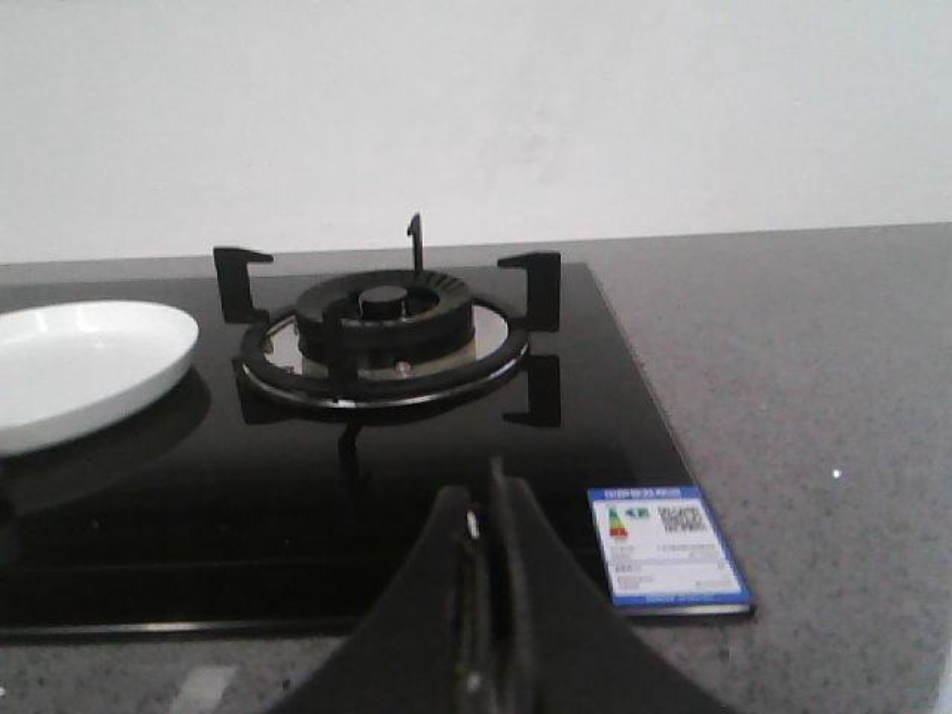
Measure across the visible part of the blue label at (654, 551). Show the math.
True span ≈ 4.7 cm
Edges: (601, 553), (731, 549)
Span in pixels = √((731 − 601)² + (553 − 549)²) = 130 px
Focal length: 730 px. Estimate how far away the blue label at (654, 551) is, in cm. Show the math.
Distance from the camera = focal length × true span ÷ span in pixels = 730 × 4.7 ÷ 130 = 26.4 cm
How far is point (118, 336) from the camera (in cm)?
48.5
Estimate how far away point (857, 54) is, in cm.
66.8
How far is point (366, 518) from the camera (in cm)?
29.8
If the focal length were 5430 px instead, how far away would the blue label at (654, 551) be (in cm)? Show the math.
Distance from the camera = focal length × true span ÷ span in pixels = 5430 × 4.7 ÷ 130 = 196.3 cm
